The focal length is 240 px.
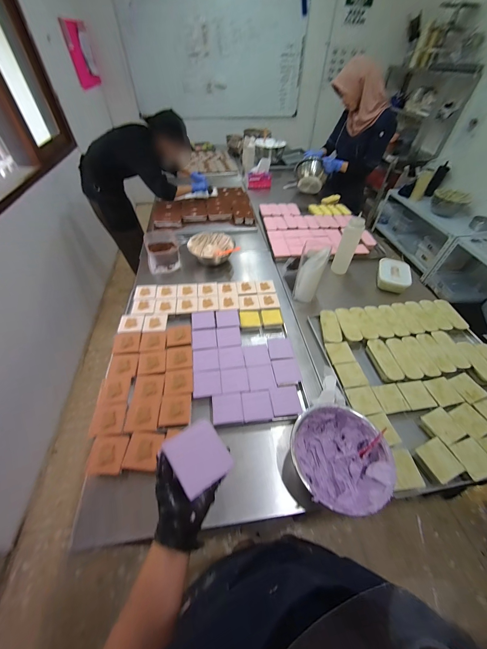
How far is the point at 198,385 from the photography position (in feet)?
2.38

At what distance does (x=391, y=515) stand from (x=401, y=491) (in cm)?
76.0

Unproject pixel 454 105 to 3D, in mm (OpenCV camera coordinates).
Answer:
(1600, -1665, 1854)

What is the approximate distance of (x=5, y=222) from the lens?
112.5cm

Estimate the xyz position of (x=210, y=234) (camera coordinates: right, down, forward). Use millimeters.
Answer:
(-164, -449, 1214)

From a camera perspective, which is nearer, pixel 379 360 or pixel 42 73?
pixel 379 360

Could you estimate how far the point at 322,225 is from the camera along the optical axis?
4.504 feet

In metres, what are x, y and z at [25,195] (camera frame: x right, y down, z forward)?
(-1.132, -0.672, 1.267)

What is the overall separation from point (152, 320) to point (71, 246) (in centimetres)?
115.1

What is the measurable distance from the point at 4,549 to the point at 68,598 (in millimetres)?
306

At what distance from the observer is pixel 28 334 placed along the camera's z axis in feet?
4.01

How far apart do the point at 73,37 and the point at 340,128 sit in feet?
6.59

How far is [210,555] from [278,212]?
1696mm

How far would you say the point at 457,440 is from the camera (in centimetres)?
63.5

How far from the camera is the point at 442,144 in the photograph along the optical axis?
199.6cm

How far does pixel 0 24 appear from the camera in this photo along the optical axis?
1324 millimetres

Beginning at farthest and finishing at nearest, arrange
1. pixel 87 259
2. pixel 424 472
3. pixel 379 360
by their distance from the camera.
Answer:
pixel 87 259 → pixel 379 360 → pixel 424 472

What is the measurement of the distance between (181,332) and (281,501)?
1.872 feet

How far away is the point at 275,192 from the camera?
1783 mm

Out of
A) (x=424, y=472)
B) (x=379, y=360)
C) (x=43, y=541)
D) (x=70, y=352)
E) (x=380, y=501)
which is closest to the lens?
(x=380, y=501)

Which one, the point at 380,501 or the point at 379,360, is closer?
the point at 380,501

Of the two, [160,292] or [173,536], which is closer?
[173,536]

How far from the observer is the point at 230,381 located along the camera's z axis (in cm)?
73.7
